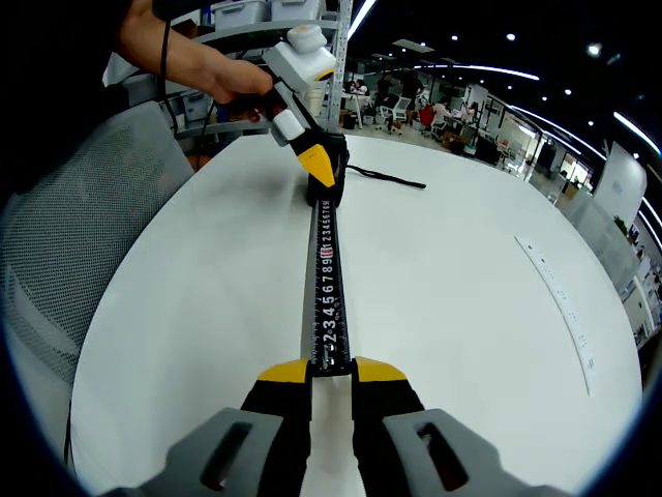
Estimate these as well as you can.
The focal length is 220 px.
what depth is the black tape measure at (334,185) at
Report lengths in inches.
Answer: 9.6 in
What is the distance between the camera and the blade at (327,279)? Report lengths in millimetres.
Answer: 172 mm
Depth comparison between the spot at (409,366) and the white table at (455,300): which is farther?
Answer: the white table at (455,300)
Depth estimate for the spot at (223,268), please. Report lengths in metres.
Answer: 0.189 m
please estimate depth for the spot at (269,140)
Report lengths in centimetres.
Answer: 49.1 cm
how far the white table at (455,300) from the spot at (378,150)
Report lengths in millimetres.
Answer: 425 mm
